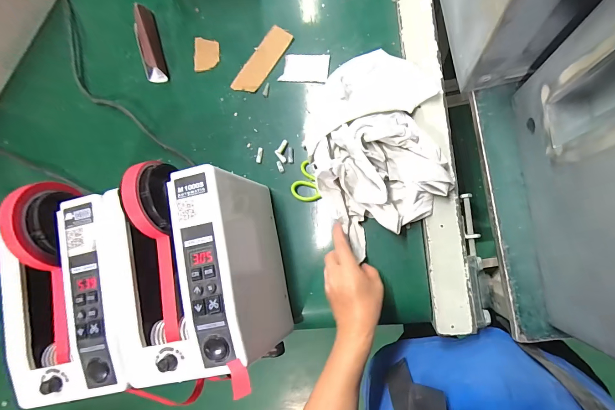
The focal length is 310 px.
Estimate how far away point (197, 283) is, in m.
0.313
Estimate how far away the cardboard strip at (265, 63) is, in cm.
47.6
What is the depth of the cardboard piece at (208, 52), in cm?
48.9
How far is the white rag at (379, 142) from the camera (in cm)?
40.2
